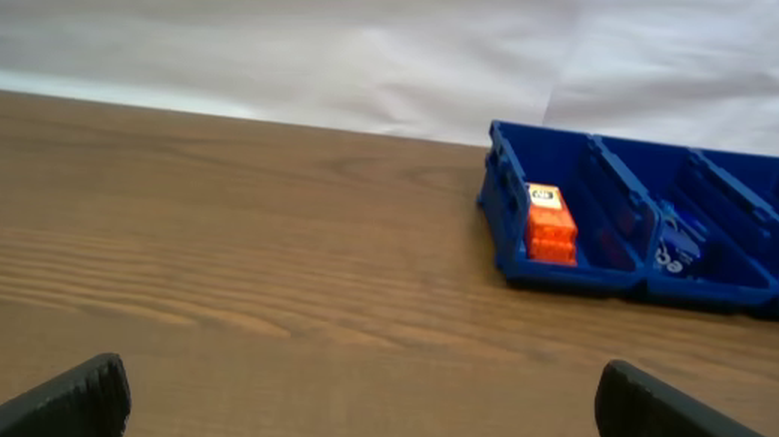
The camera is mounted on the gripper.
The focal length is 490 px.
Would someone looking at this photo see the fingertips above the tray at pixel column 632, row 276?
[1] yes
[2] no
2
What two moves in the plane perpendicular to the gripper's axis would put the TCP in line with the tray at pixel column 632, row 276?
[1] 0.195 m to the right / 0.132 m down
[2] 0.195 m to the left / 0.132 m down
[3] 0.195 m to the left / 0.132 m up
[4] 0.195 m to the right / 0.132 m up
1
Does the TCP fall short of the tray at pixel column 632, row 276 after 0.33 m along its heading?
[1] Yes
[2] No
2
